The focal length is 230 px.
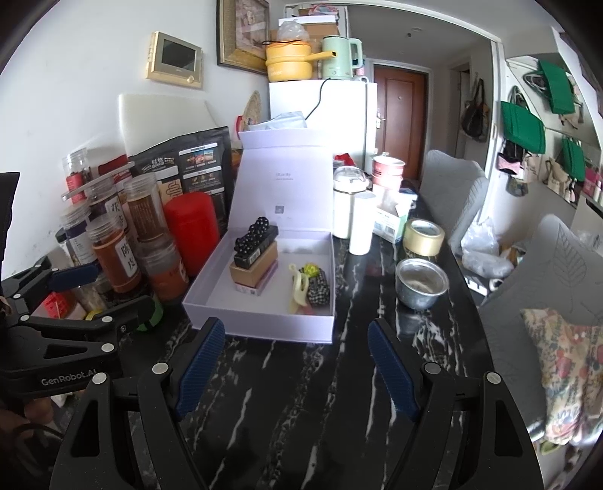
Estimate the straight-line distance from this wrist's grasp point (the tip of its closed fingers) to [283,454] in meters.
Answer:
0.196

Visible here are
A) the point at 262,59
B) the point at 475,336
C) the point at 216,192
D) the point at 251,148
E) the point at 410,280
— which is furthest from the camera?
the point at 262,59

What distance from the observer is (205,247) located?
42.2 cm

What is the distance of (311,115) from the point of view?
92.7 centimetres

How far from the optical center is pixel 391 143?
3.301 m

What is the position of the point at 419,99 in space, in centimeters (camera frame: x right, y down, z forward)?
(198.2, -254.7, 270.2)

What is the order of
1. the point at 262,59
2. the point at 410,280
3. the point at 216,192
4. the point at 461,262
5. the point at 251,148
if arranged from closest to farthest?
the point at 410,280 → the point at 216,192 → the point at 251,148 → the point at 262,59 → the point at 461,262

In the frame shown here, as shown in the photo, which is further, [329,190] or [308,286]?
[329,190]

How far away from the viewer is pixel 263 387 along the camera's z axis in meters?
0.267

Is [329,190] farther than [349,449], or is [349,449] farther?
[329,190]

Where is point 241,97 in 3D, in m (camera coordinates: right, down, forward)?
(-0.244, -0.708, 0.831)

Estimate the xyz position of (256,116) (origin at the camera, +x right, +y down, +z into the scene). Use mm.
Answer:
(-146, -517, 728)

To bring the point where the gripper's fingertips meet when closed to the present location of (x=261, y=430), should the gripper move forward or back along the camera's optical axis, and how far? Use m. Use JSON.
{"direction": "forward", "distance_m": 0.089}

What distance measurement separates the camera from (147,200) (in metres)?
0.299

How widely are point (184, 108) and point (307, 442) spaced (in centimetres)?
80.9

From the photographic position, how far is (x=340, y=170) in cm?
49.6

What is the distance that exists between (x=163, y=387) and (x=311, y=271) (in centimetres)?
34.7

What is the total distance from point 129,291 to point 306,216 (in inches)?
14.35

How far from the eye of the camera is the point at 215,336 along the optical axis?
10.4cm

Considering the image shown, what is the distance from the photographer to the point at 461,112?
1.956 meters

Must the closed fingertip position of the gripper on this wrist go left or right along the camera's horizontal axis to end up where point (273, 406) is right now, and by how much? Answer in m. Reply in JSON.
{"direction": "left", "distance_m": 0.029}

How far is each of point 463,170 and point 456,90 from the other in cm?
263.5

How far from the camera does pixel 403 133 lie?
3143mm

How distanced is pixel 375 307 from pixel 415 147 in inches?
152.89

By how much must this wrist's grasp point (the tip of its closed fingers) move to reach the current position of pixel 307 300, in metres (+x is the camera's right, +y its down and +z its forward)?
(0.017, 0.033, 0.245)

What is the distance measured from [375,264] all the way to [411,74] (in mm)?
3919

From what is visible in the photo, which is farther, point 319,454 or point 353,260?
point 353,260
